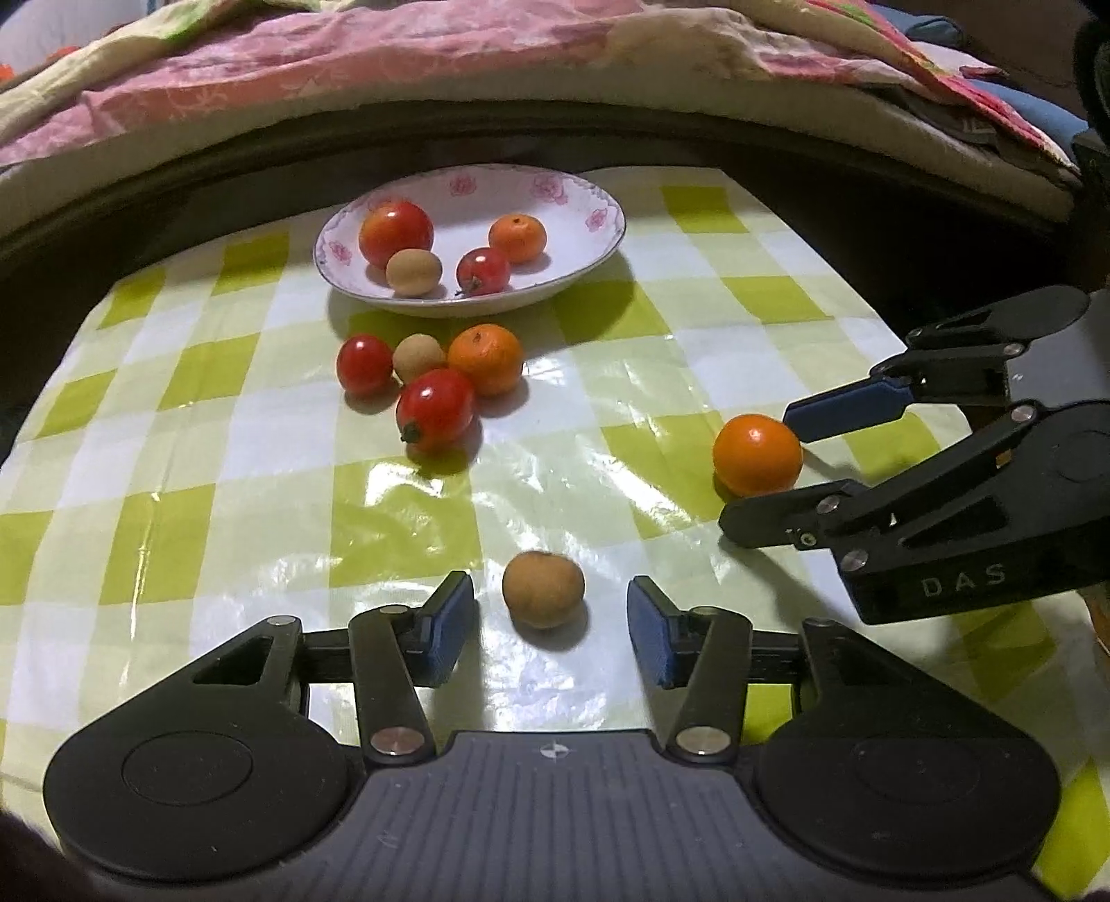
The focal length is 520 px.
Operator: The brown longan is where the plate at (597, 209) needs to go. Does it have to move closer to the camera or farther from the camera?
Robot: Closer
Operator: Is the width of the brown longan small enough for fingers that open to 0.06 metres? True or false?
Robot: True
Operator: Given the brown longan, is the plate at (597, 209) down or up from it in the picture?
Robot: Up
